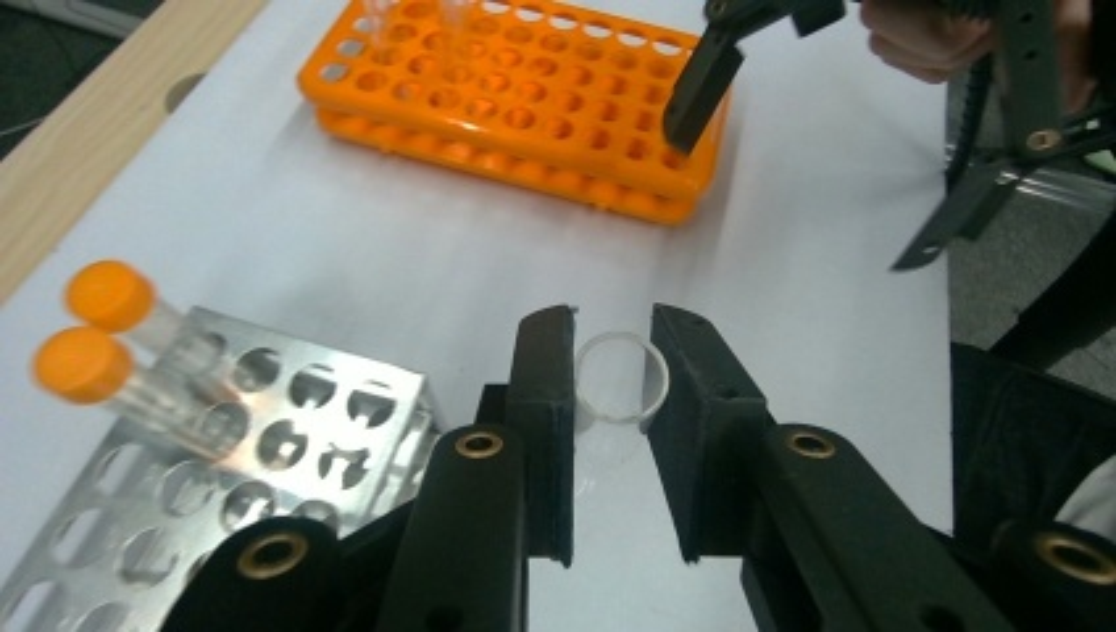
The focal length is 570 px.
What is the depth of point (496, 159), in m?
0.34
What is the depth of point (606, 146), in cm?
32.0
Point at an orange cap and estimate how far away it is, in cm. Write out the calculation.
Location: (82, 362)
Opposite edges: (66, 399), (99, 333)
Size in pixels = √((99 - 66)² + (399 - 333)²) = 74 px
True size ≈ 2.0 cm
Depth = focal length × true size / size in pixels = 570 × 2.0 / 74 = 15.4 cm
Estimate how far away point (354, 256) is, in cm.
32.8
